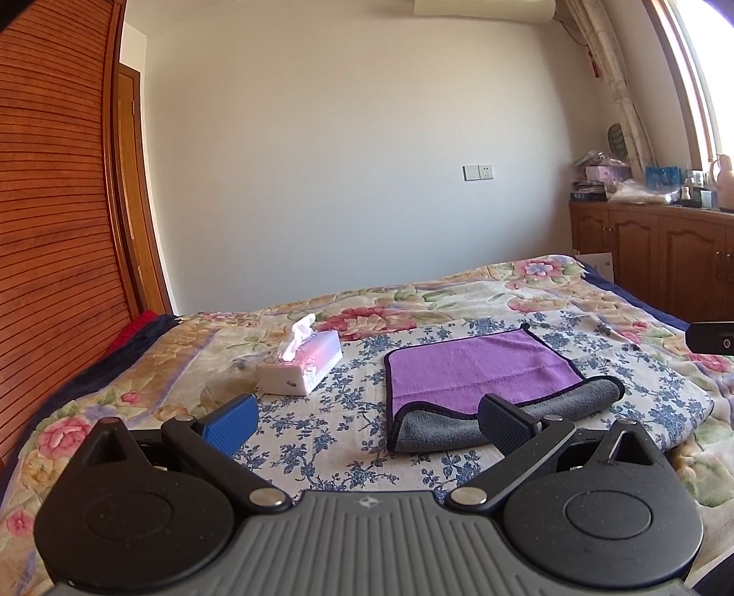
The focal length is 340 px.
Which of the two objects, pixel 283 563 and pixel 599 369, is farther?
pixel 599 369

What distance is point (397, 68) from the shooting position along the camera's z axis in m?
1.417

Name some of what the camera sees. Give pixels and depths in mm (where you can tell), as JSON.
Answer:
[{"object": "wooden headboard", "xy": [51, 229]}, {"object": "tissue box", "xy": [301, 367], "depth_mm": 479}, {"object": "purple towel", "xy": [477, 367], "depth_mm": 484}, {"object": "grey strip", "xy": [459, 424], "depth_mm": 340}]

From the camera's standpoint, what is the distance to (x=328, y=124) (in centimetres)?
150.8

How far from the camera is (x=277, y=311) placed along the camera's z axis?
103.0 centimetres

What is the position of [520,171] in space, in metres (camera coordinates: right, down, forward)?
(0.800, -0.778, 1.578)

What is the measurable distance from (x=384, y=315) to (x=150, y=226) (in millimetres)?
1518

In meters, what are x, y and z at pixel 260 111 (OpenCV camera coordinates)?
(-0.569, -1.066, 1.470)

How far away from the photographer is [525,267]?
1.009 metres

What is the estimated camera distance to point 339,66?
4.623 ft

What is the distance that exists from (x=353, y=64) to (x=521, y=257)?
136.8 centimetres

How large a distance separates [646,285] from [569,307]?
822 mm

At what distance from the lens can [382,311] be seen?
90.2 centimetres

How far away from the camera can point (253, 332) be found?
0.877m

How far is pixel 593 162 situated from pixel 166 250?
2.386m

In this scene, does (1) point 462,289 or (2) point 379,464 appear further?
(1) point 462,289

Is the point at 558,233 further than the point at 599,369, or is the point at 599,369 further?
the point at 558,233

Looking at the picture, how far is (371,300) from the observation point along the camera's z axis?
0.977 m
